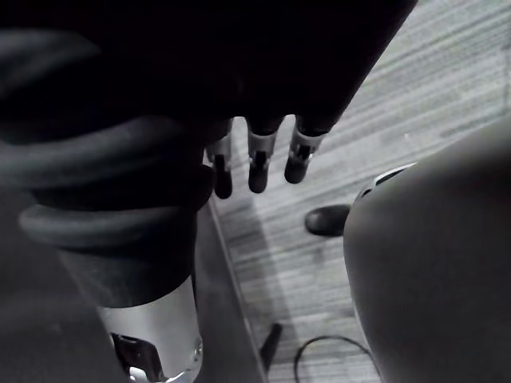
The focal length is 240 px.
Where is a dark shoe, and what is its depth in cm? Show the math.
Location: (325, 221)
Opposite edges: (327, 206), (327, 236)
Span in pixels = 236 - 206 = 30 px
Physical span: about 7.1 cm
Depth = focal length * physical span / span in pixels = 240 * 7.1 / 30 = 56.8 cm
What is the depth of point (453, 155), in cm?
13.6
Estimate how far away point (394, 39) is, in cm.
51.4
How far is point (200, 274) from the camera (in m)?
0.332
